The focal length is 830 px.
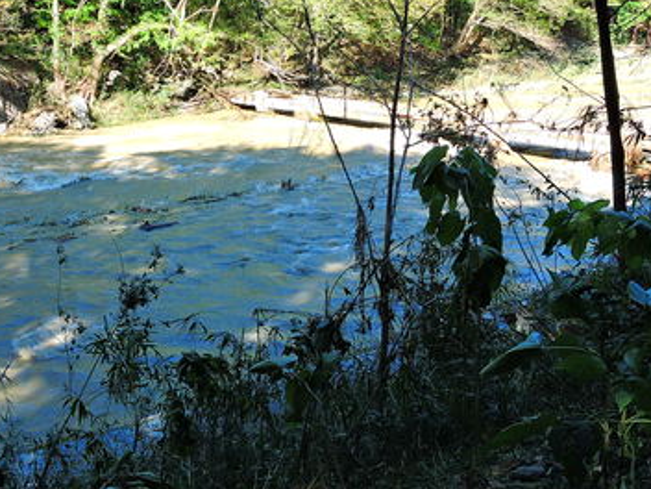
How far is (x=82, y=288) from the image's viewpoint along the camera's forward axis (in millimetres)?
7343

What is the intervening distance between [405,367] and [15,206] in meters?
9.50

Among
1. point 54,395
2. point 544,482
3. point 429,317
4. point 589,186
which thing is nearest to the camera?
point 544,482

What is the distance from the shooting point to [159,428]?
3.89 m

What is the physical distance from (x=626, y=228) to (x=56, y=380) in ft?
13.8

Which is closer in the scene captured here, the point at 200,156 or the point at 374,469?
the point at 374,469

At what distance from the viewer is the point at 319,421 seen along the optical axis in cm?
243

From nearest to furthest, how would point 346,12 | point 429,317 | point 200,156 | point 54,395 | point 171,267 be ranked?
point 429,317, point 54,395, point 171,267, point 200,156, point 346,12

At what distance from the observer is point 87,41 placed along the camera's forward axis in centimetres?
1997

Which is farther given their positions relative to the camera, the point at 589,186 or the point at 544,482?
the point at 589,186

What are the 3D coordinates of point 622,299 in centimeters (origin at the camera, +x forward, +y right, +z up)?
(210, 71, -13)

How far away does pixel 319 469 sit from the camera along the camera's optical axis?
2595 mm

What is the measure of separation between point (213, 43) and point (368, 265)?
61.7 feet

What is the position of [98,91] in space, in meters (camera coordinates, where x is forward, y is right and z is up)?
(20.46, -5.75, 3.87)

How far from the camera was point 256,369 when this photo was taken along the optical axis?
2.15 meters

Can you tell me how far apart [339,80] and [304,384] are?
91.0 inches

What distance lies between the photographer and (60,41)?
1911cm

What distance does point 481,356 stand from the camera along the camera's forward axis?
3219mm

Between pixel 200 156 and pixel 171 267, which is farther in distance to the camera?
pixel 200 156

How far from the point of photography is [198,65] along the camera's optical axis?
835 inches

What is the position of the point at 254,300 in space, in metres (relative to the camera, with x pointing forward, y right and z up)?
(6.92, -0.60, -0.47)

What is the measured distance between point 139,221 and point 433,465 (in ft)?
26.2

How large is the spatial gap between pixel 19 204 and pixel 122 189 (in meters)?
1.54
